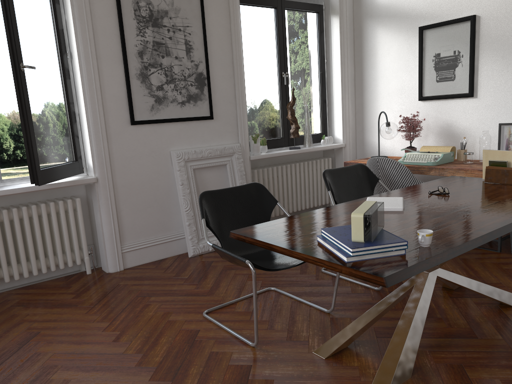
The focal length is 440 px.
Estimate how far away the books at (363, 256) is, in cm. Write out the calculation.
Endpoints: (317, 240), (405, 251)
Real span ~ 39.4 cm
Apparent span = sqrt((405 - 317)**2 + (251 - 240)**2) = 89 px
Distance = focal length * real span / apparent span = 440 * 39.4 / 89 = 194.8 cm
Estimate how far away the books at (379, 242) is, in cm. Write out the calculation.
Endpoints: (321, 233), (407, 245)
Real span ~ 38.3 cm
Apparent span = sqrt((407 - 321)**2 + (245 - 233)**2) = 87 px
Distance = focal length * real span / apparent span = 440 * 38.3 / 87 = 193.7 cm
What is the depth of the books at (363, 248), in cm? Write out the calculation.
Endpoints: (324, 242), (407, 242)
Real span ~ 37.1 cm
Apparent span = 407 - 324 = 83 px
Distance = focal length * real span / apparent span = 440 * 37.1 / 83 = 196.7 cm
